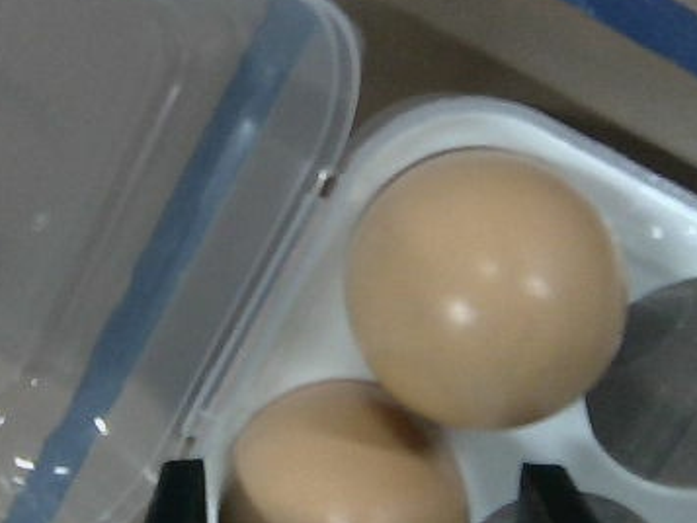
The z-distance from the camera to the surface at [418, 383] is 13.3 centimeters.
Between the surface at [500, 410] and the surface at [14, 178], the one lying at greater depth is the surface at [14, 178].
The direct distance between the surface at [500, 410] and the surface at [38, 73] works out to 10.3 centimeters.
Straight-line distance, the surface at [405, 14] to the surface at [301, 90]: 2.4 centimeters.
